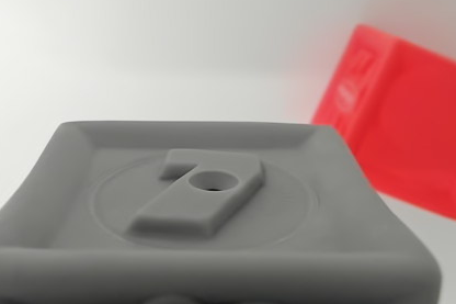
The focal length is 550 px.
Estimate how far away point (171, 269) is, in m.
0.069
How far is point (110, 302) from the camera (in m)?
0.069
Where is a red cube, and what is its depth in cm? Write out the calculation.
Position in the image: (425, 121)
Opposite edges: (385, 192), (443, 57)
Size in pixels = sqrt((443 - 385)^2 + (192 - 57)^2) = 147 px
True size: about 5.3 cm
Depth = focal length * true size / size in pixels = 550 * 5.3 / 147 = 19.8 cm
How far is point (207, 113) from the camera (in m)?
0.255
